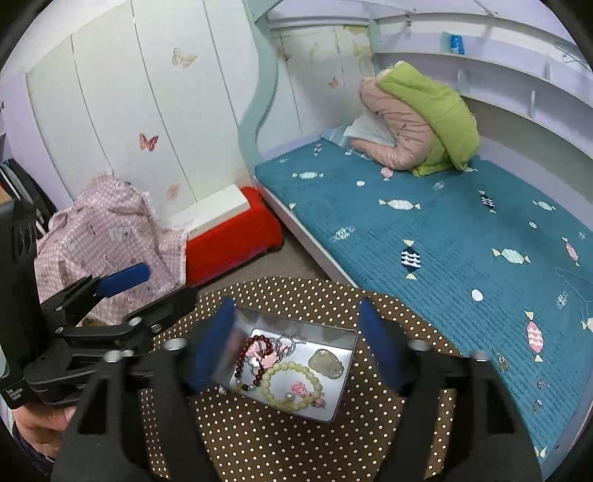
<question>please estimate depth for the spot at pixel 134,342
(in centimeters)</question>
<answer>8.3 centimeters</answer>
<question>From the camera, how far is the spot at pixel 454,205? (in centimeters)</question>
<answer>77.0 centimeters</answer>
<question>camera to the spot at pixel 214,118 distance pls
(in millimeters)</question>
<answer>1114 millimeters</answer>
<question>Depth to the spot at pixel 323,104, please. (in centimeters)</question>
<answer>133.8 centimeters</answer>
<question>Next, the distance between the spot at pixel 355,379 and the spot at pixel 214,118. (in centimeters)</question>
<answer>135.3 centimeters</answer>
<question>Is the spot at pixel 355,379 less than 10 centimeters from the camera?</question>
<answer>nope</answer>
